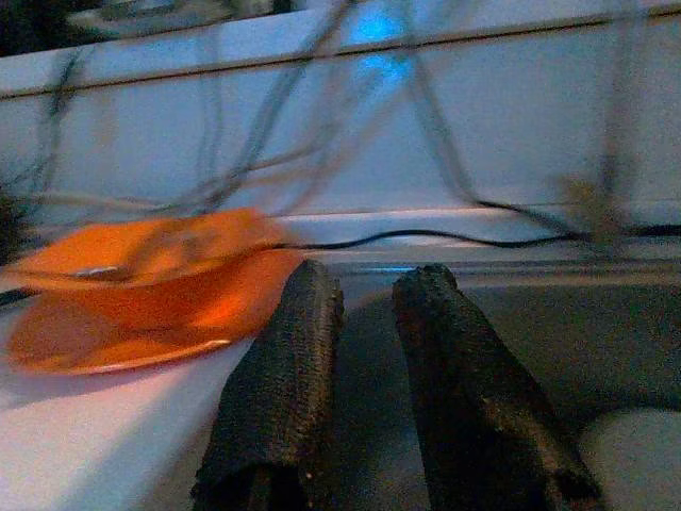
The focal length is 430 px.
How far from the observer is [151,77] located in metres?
0.44

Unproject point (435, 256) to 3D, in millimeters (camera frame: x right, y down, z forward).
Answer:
(92, 6, 405)

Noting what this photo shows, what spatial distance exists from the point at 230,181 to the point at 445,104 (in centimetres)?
23.4

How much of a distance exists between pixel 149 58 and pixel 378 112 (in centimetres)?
24.2

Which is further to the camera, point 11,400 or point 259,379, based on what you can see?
point 11,400

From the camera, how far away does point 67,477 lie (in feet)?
0.63

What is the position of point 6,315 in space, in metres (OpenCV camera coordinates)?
(-0.295, 0.059, 0.373)

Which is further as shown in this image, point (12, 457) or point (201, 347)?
point (201, 347)

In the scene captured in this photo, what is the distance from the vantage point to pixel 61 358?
0.28m

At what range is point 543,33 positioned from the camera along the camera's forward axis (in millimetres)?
356

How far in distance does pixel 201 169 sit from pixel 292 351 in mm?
433

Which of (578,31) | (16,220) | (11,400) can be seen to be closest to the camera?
(11,400)

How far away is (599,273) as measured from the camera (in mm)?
345

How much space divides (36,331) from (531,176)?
0.44 m

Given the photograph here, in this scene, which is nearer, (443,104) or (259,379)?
(259,379)

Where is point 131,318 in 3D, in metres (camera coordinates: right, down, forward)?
(-0.144, 0.048, 0.291)

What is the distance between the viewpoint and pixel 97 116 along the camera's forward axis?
1.564ft

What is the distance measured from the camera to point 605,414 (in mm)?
359

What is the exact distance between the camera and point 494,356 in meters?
0.07

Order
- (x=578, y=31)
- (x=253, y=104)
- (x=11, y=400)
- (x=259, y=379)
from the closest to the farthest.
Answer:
(x=259, y=379), (x=11, y=400), (x=578, y=31), (x=253, y=104)

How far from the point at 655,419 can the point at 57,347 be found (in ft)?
1.51

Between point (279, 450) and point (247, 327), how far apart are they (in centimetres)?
25.6

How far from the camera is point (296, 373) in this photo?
65 millimetres
